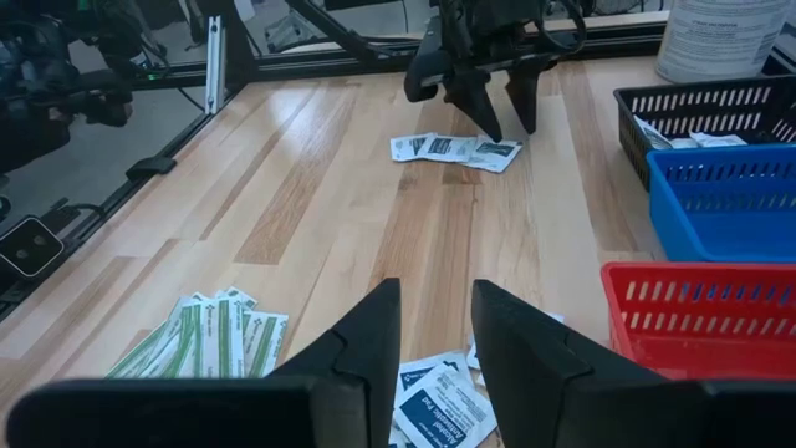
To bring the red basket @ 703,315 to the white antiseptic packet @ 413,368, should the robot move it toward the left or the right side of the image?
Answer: Left.
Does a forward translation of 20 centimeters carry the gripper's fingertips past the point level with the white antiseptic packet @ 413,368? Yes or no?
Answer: Yes.
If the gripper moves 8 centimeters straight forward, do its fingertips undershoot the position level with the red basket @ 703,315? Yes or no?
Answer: Yes.
